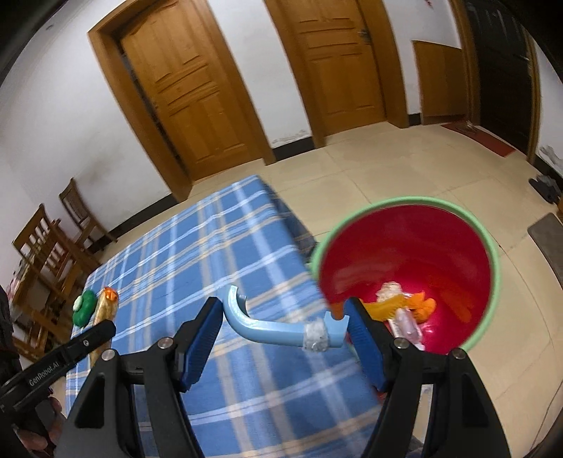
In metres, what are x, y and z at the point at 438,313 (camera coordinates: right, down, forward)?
(0.312, 0.138, 0.332)

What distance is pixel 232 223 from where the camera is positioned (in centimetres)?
33.3

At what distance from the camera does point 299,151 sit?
1.680m

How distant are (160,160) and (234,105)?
0.782m

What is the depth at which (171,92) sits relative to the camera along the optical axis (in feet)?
4.441

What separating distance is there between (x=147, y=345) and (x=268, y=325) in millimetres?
227

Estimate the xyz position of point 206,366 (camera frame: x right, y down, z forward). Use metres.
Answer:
(-0.076, 0.123, 0.184)

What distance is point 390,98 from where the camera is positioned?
58.59 inches

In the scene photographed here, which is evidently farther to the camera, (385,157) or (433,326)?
(385,157)

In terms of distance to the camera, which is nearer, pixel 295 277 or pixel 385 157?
pixel 295 277

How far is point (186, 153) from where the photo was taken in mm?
1820

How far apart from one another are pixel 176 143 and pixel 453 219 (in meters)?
2.175

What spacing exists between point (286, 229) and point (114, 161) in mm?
2005

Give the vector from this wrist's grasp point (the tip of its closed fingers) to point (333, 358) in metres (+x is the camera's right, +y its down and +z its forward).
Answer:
(0.041, 0.057, 0.028)

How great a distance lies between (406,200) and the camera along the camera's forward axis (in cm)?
27.3

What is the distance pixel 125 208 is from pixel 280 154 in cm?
161.5

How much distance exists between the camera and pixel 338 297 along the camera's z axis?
0.356 metres

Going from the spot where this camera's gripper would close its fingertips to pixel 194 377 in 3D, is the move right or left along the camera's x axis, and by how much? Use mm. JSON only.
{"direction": "left", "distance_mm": 34}

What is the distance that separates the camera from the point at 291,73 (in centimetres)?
121.8

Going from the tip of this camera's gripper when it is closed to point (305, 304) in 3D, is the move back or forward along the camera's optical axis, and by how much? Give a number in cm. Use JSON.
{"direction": "forward", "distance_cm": 7.1}

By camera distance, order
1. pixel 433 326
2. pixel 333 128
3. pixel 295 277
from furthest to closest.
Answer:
pixel 333 128
pixel 433 326
pixel 295 277

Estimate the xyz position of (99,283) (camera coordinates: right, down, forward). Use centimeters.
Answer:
(-44.2, 9.3, 37.7)

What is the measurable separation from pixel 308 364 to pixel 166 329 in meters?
0.183

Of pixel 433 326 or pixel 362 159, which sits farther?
pixel 362 159

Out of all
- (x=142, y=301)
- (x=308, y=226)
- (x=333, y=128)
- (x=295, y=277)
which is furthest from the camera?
(x=333, y=128)

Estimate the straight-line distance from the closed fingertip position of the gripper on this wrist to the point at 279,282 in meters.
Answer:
0.100

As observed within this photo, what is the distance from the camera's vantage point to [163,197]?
1.780 metres
